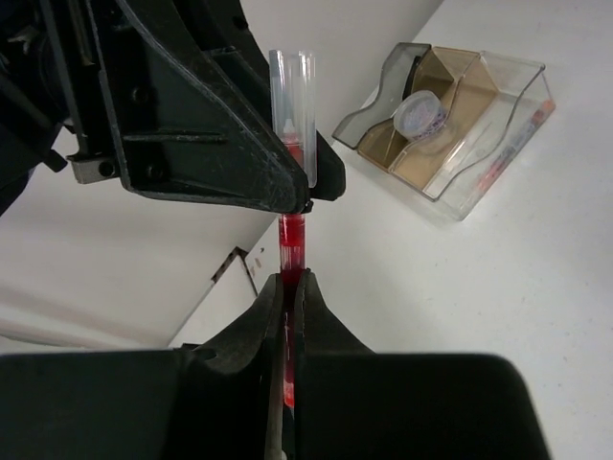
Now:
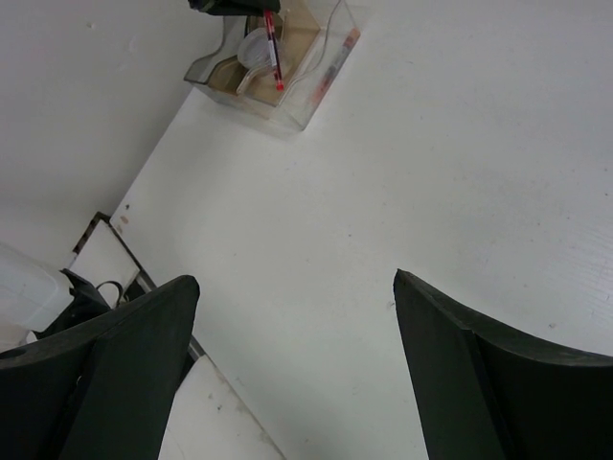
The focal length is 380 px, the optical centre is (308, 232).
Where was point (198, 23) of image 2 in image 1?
[354, 67]
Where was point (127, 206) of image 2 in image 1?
[262, 249]
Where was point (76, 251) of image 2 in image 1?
[214, 279]
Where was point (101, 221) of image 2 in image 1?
[237, 257]
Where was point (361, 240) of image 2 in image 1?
hidden
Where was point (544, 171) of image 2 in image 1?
out of view
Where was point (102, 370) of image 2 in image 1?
on the gripper
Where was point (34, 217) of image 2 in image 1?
[184, 248]
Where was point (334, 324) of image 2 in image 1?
out of view
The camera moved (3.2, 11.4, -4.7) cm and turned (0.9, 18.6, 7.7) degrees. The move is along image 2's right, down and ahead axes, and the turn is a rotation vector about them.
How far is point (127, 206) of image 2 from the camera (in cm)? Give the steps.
Same point in image 1: (262, 249)
Lens distortion: small
With the camera's turn undone = (262, 249) rotated by (-0.9, -18.6, -7.7) degrees = (131, 273)
Disparity in y = 273 - 206 = 67 px
Pixels from centre = 273 - 232 = 41 px
Depth = (focal length · move down - pixels from centre · move ahead) / disparity = (380 · 11.4 - 41 · (-4.7)) / 67 = (4332 - (-192.7)) / 67 = 4524.7 / 67 = 67.5 cm
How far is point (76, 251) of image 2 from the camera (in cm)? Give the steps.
Same point in image 1: (214, 279)
Lens distortion: small
With the camera's turn undone = (214, 279) rotated by (-0.9, -18.6, -7.7) degrees = (75, 316)
Disparity in y = 316 - 251 = 65 px
Pixels from centre = 316 - 232 = 84 px
Depth = (focal length · move down - pixels from centre · move ahead) / disparity = (380 · 11.4 - 84 · (-4.7)) / 65 = (4332 - (-394.8)) / 65 = 4726.8 / 65 = 72.7 cm
